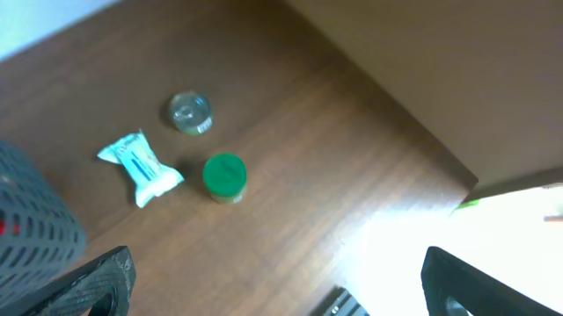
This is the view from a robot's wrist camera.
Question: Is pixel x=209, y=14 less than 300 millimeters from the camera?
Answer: No

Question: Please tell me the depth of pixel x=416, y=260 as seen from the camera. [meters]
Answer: 0.507 meters

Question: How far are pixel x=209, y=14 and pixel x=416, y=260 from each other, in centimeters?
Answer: 65.5 centimeters

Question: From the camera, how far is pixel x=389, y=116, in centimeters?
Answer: 59.8 centimeters

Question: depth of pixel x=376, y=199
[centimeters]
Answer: 53.5 centimeters

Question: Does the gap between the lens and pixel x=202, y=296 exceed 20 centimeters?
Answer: Yes

